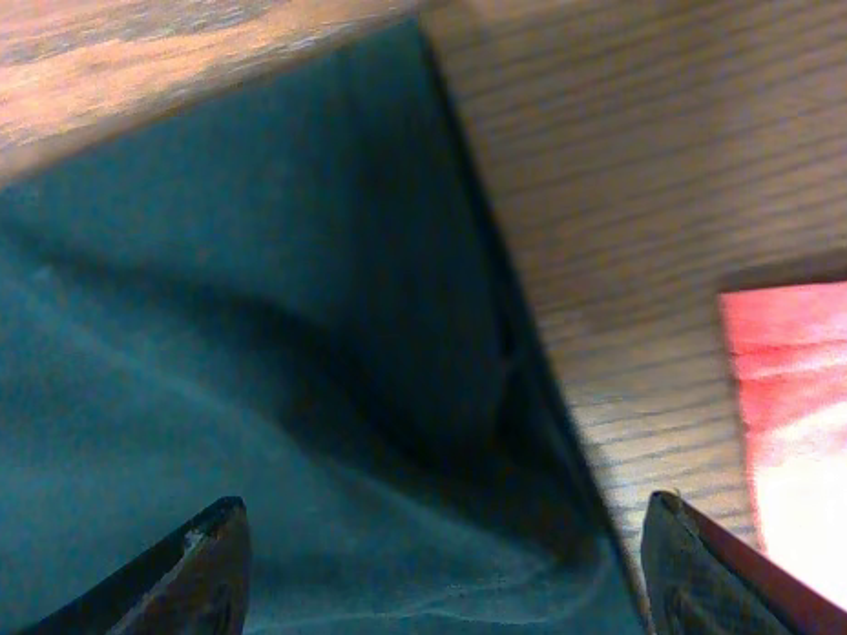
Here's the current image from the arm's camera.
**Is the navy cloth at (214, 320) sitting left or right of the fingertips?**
Left.

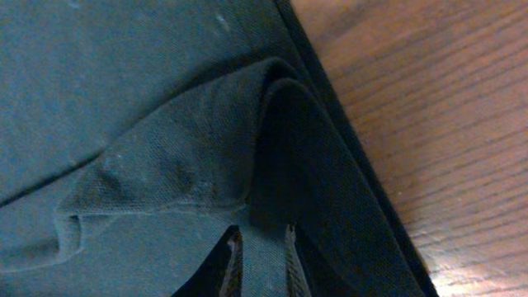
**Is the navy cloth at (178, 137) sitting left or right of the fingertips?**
Left.

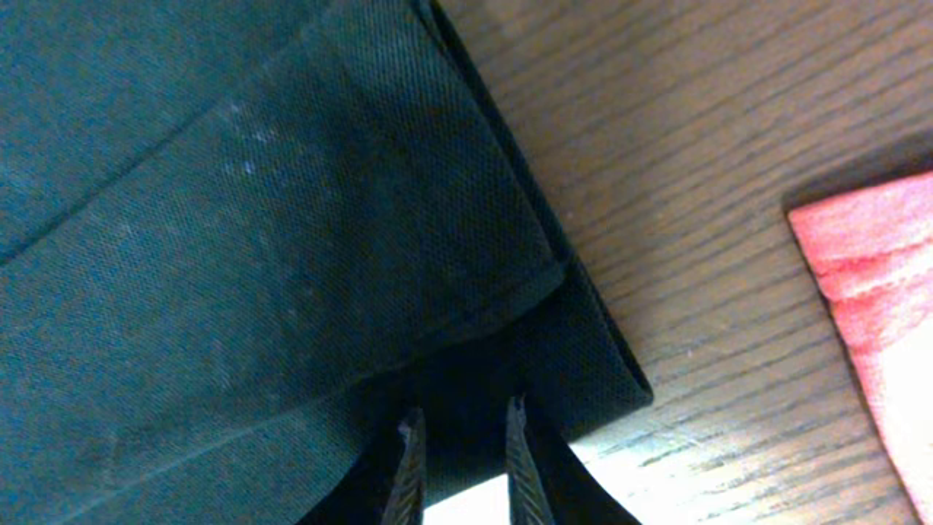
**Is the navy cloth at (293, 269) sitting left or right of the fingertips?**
Left.

